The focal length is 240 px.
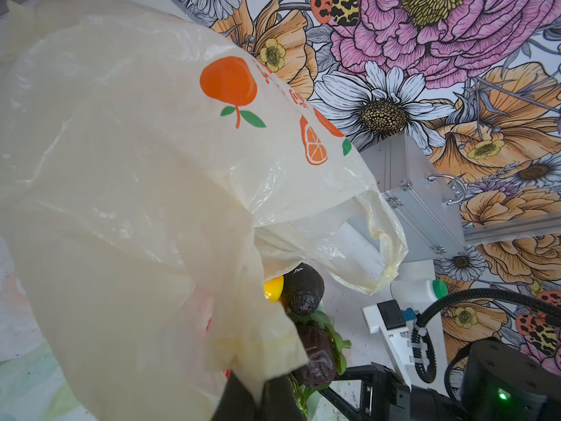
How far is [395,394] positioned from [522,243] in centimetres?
79.0

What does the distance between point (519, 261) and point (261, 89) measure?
96.4cm

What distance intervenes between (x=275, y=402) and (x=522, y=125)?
0.736 metres

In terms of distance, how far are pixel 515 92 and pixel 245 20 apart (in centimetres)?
54.3

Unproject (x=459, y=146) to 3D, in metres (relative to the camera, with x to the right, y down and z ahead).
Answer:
(0.428, -0.147, 0.615)

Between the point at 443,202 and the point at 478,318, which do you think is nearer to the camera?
the point at 443,202

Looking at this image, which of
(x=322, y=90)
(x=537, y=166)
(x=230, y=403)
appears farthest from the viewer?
(x=537, y=166)

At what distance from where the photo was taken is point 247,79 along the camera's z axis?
156 millimetres

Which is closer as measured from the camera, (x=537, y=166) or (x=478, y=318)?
(x=537, y=166)

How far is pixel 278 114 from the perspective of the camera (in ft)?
0.547

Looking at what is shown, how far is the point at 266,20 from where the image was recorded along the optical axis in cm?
45.3

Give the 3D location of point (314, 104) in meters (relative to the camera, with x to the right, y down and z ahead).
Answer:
(0.079, -0.243, 0.583)

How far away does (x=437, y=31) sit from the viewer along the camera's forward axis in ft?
1.424

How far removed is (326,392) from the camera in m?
0.316

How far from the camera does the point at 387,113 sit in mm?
572

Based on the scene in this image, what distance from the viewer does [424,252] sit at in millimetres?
598

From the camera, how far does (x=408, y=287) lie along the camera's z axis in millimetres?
608

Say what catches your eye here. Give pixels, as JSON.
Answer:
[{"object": "plastic bag", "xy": [112, 164]}]
